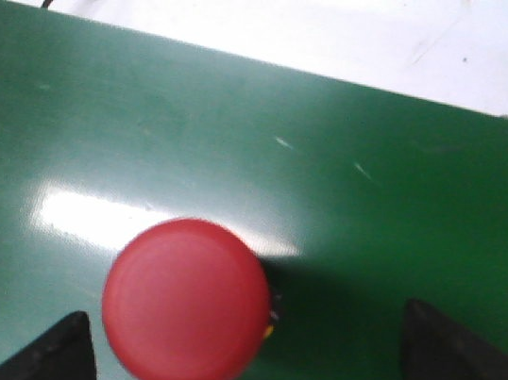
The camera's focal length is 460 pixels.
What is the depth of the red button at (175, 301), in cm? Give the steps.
Real span ≈ 3.5 cm
Opposite edges: (111, 269), (260, 343)
Span in pixels = √((260 - 111)² + (343 - 269)²) = 166 px
Distance = focal length × real span / span in pixels = 460 × 3.5 / 166 = 9.7 cm
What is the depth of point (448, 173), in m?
0.178
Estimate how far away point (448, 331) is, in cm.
9.8
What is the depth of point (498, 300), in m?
0.171
